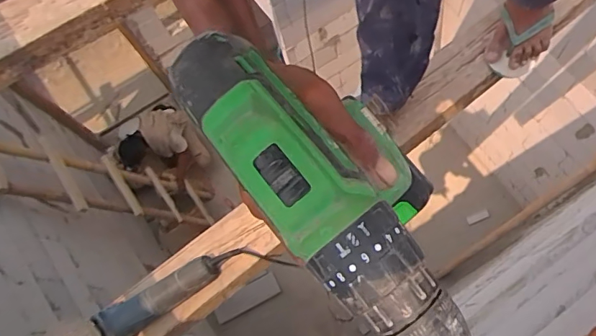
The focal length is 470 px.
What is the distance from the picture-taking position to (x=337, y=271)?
0.20m

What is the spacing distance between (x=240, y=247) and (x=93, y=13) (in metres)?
0.65

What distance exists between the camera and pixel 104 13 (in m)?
1.13

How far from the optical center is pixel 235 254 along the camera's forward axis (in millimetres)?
840

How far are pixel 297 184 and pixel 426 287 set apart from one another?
2.90 inches

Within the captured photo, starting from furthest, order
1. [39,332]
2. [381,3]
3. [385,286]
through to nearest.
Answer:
[39,332] → [381,3] → [385,286]

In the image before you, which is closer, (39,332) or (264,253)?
(264,253)

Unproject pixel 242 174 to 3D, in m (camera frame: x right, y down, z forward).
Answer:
(-0.024, 0.003, 0.218)

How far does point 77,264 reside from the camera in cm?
255.0

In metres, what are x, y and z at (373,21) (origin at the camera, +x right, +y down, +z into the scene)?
(0.110, -0.205, 0.669)

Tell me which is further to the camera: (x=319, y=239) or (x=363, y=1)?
(x=363, y=1)

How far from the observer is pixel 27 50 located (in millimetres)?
1095

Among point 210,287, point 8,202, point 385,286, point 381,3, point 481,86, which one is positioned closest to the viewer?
point 385,286

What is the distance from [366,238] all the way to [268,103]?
0.241 ft

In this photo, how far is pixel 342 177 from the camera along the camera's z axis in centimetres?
20.8

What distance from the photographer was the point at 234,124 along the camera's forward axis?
21.0 centimetres

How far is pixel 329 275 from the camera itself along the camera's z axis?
20.8 cm

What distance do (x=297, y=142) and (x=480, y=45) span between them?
876 millimetres

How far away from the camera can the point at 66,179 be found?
8.617 ft

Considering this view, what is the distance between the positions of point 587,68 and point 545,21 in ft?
5.80

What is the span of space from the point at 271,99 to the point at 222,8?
5.55 inches

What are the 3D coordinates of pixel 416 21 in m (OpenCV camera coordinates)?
(0.169, -0.205, 0.663)

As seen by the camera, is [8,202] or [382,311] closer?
[382,311]
